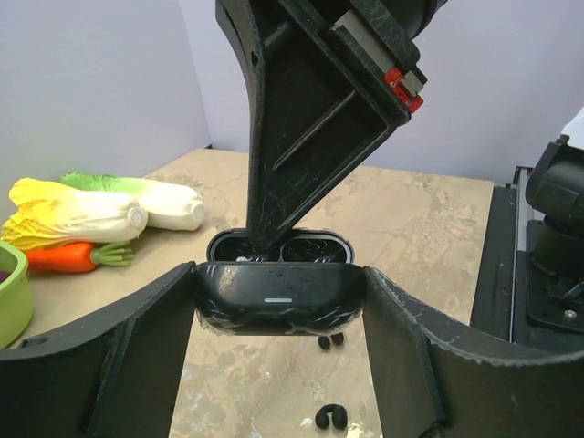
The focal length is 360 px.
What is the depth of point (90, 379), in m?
0.072
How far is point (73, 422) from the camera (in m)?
0.067
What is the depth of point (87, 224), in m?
0.487
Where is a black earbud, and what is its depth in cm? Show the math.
Pixel: (339, 412)
Opposite edges: (315, 417), (347, 417)
Span in the image = 347 - 315 = 32 px
Real span ~ 2.7 cm
Distance from the camera = focal length * real span / span in the image = 360 * 2.7 / 32 = 30.4 cm
